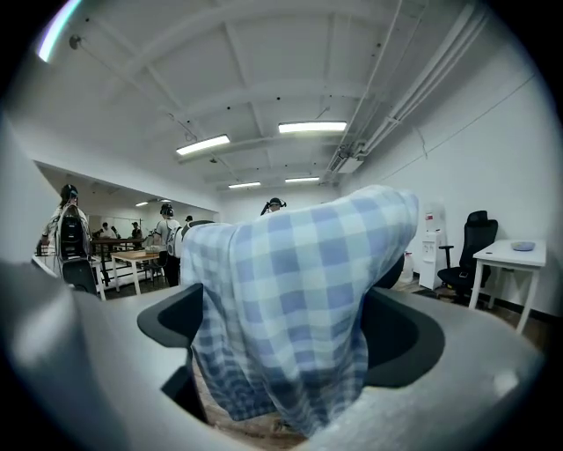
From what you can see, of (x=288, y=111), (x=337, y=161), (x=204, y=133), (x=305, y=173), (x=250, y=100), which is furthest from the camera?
(x=305, y=173)

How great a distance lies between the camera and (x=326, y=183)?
5158 mm

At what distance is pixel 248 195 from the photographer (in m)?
5.485

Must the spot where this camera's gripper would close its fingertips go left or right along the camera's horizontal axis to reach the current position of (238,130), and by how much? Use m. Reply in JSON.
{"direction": "left", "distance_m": 0.979}

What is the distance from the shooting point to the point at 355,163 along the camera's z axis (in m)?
3.239

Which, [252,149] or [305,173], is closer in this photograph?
[252,149]

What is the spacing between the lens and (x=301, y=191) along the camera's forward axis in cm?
523.3

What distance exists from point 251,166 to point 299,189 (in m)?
2.089

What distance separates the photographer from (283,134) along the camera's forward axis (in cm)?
290.8

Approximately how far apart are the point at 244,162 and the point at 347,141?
319.7 cm

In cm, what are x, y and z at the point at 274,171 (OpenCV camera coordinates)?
(-16.3, -188.4, 471.8)

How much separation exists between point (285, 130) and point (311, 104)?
0.999 m

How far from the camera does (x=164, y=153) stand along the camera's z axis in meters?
2.823

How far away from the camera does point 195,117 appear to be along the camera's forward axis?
84.53 inches

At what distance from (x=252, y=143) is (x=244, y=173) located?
172.4cm

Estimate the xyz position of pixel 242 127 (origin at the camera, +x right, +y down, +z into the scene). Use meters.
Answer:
(-0.872, -2.244, 2.684)

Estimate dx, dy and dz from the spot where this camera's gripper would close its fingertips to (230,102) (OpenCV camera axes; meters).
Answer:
(-0.939, -2.393, 1.876)

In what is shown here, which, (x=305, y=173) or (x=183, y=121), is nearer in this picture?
(x=183, y=121)

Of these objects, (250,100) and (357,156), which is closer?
(250,100)

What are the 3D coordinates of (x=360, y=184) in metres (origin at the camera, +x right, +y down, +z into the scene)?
(2.483, -1.157, 3.621)

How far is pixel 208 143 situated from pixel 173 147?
73.23 inches

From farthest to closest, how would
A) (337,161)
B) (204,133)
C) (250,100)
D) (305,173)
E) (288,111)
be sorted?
(305,173) → (337,161) → (204,133) → (288,111) → (250,100)

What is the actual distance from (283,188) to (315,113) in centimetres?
318.6

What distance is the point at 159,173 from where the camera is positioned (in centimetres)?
273.4

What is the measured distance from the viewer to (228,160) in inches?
153.83

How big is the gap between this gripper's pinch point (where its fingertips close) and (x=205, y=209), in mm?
5599
